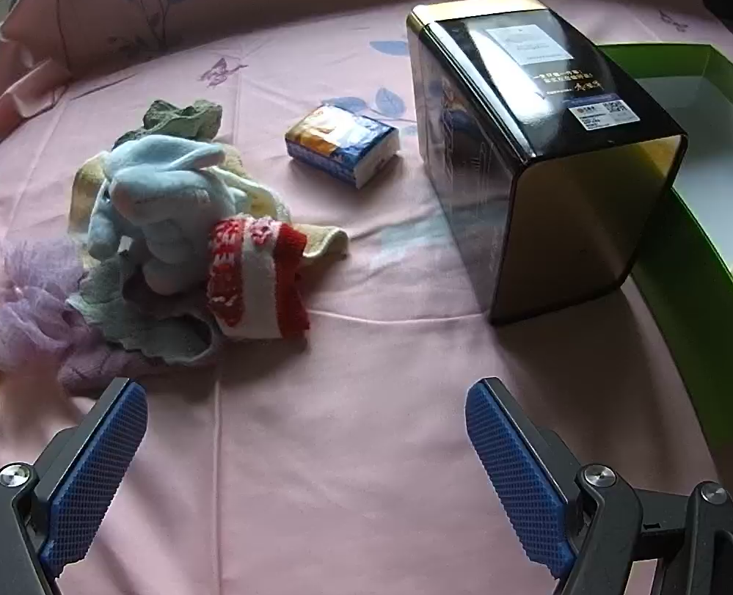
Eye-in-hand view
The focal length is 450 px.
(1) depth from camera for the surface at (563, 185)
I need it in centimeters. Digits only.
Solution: 16.0
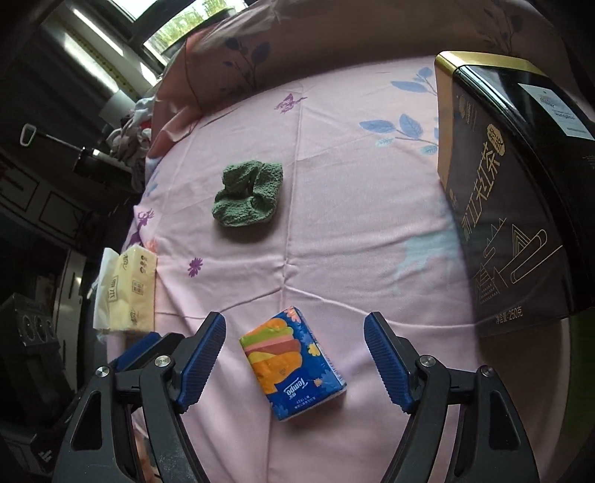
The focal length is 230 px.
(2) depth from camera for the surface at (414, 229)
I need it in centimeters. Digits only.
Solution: 16.8
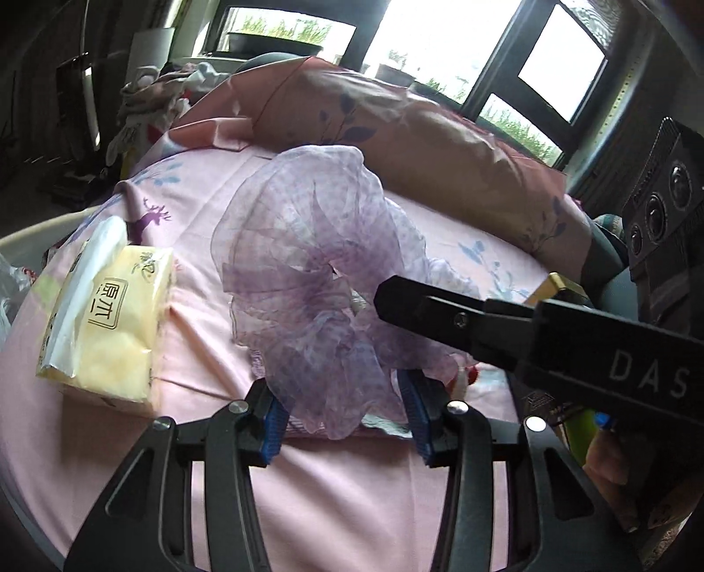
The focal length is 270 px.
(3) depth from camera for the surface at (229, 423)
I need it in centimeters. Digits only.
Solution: 6.7
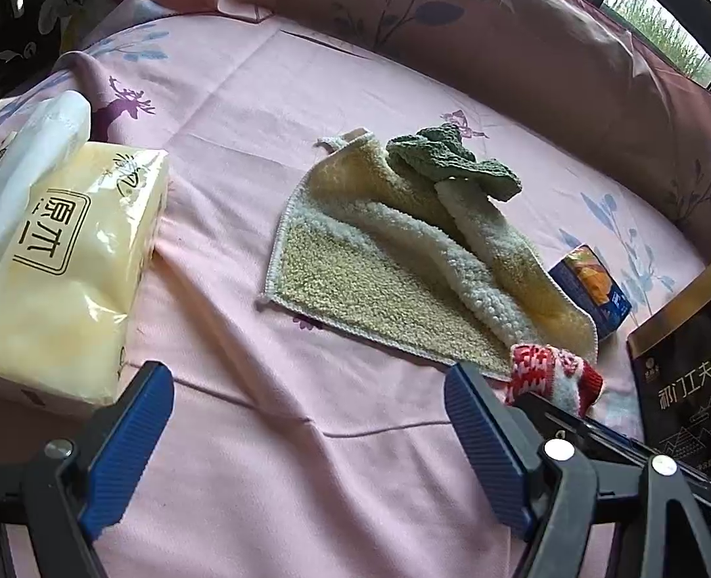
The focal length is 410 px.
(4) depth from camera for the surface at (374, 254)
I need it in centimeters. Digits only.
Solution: 23.8
